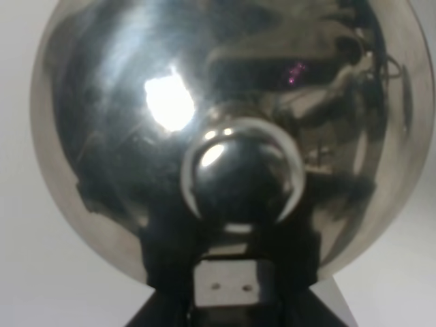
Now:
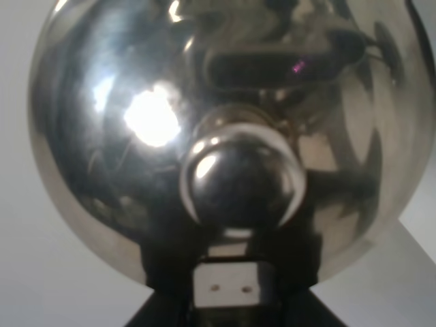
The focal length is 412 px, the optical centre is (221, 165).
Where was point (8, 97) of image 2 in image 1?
out of view
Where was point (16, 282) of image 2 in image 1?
out of view
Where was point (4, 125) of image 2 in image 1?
out of view
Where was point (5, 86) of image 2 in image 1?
out of view
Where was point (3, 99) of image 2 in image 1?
out of view
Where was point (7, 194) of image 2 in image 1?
out of view
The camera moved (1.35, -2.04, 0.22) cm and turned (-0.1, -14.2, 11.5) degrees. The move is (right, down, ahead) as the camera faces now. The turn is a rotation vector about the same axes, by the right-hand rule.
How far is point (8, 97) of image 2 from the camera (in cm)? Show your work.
In image 1: out of view, so can't triangulate
Depth ≈ 31.8 cm
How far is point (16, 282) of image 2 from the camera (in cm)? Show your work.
In image 1: out of view, so can't triangulate
Depth ≈ 35.5 cm
